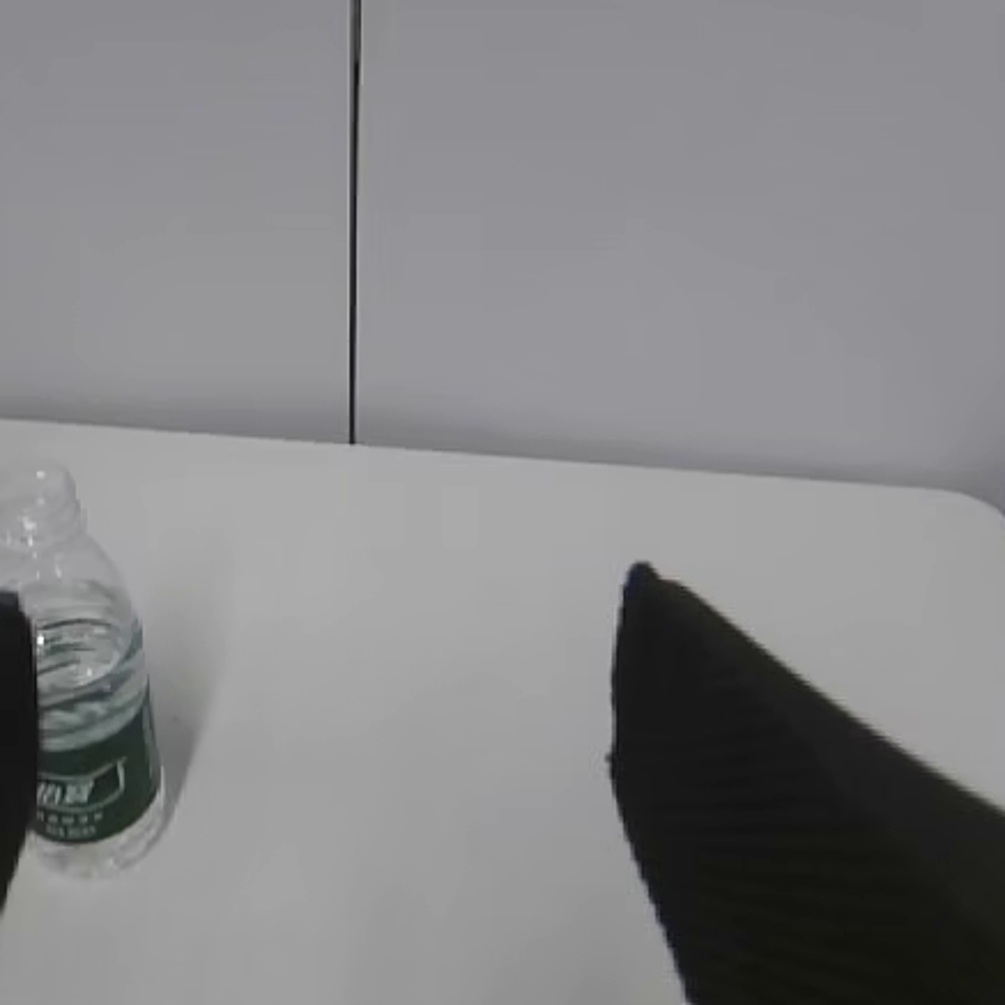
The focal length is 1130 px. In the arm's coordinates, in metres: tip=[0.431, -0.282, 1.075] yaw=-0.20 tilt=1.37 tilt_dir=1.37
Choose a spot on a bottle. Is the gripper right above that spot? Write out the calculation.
Bottle: pixel (97, 787)
Going straight down, the gripper lands: below the image
Gap right in the image ≈ -0.078 m
Gap up in the image ≈ 0.180 m
Image right, in the arm's axes = (cos(yaw), sin(yaw)) = (cos(-0.20), sin(-0.20)) = (0.980, -0.199)
Image up, in the arm's axes = (-sin(yaw), cos(yaw)) = (0.199, 0.980)
Move = gap right × image right + gap up × image up = -0.078 × (0.980, -0.199) + 0.180 × (0.199, 0.980) = (-0.041, 0.192) m
Goal = tip + move = (0.431, -0.282) + (-0.041, 0.192) = (0.390, -0.090) m
Distance to move = √((-0.041)² + 0.192²) = 0.196 m
Lined up (within 0.02 m)? 0.196 ≥ 0.02, so no
